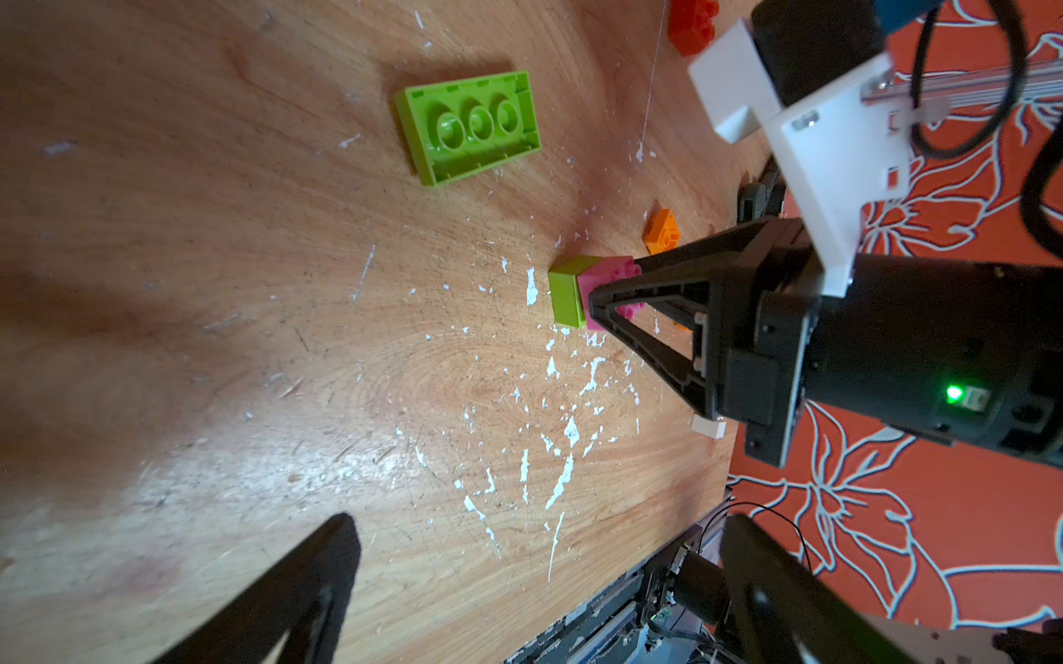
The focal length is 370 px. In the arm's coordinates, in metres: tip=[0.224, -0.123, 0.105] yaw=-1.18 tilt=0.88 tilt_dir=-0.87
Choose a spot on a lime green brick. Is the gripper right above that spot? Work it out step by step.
Lime green brick: pixel (470, 125)
Spot straight below the gripper: (371, 418)
Gap right in the image ≈ 0.044 m
Gap up in the image ≈ 0.109 m
Image right, in the arm's axes = (cos(yaw), sin(yaw)) = (cos(-1.18), sin(-1.18)) = (0.381, -0.925)
Image up, in the arm's axes = (-sin(yaw), cos(yaw)) = (0.925, 0.381)
Move = gap right × image right + gap up × image up = 0.044 × (0.381, -0.925) + 0.109 × (0.925, 0.381) = (0.118, 0.001) m
Target = tip + move = (0.224, -0.123) + (0.118, 0.001) = (0.342, -0.122) m
Distance to move = √(0.118² + 0.001²) = 0.118 m
Lined up (within 0.02 m)? 0.118 ≥ 0.02, so no
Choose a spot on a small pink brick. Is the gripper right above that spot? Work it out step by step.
Small pink brick: pixel (614, 268)
Spot straight below the gripper: (371, 418)
Gap right in the image ≈ 0.125 m
Gap up in the image ≈ 0.050 m
Image right, in the arm's axes = (cos(yaw), sin(yaw)) = (cos(-1.18), sin(-1.18)) = (0.381, -0.925)
Image up, in the arm's axes = (-sin(yaw), cos(yaw)) = (0.925, 0.381)
Move = gap right × image right + gap up × image up = 0.125 × (0.381, -0.925) + 0.050 × (0.925, 0.381) = (0.094, -0.097) m
Target = tip + move = (0.224, -0.123) + (0.094, -0.097) = (0.318, -0.220) m
Distance to move = √(0.094² + (-0.097)²) = 0.135 m
Lined up (within 0.02 m)? 0.135 ≥ 0.02, so no
